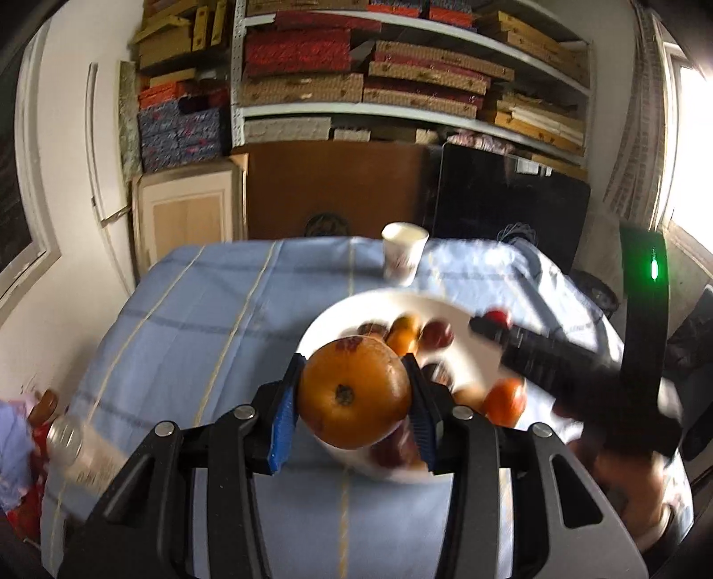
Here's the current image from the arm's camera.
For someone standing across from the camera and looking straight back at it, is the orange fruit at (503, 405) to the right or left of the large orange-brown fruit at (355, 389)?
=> left
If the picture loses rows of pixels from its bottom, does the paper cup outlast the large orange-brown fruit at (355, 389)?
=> yes
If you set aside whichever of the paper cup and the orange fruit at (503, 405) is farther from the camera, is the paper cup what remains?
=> no
